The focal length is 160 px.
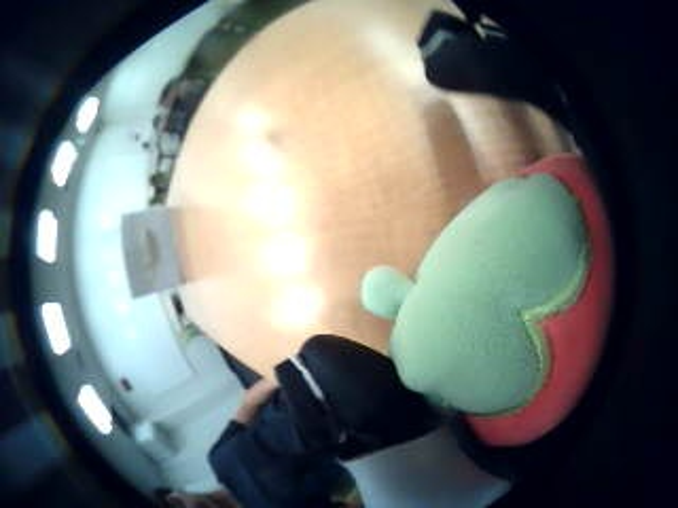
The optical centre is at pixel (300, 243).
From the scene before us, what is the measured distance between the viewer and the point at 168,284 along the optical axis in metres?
0.340

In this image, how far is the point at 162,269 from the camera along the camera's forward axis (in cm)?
33.6

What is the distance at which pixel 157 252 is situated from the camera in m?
0.335

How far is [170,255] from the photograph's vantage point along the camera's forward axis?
0.360 m
